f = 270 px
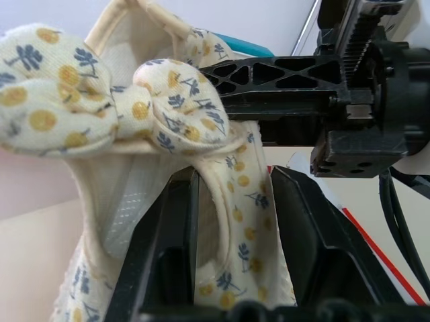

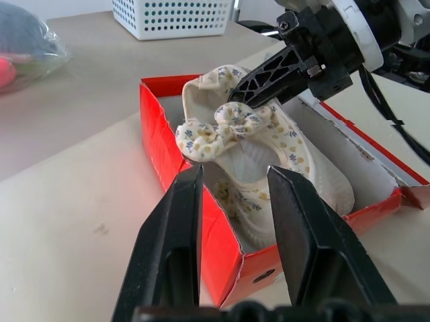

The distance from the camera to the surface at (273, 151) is 8in.
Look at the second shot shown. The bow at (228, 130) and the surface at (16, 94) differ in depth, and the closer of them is the bow at (228, 130).
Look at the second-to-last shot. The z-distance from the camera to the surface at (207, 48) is 5in.
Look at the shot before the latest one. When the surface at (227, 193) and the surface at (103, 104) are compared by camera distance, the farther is the surface at (227, 193).
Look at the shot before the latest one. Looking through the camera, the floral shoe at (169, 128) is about 3in away.
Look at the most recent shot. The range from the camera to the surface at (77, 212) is 8in.
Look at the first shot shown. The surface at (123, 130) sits 3in from the camera.
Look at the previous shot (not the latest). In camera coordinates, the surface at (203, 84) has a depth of 3in.
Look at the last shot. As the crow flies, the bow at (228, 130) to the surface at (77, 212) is 5in.
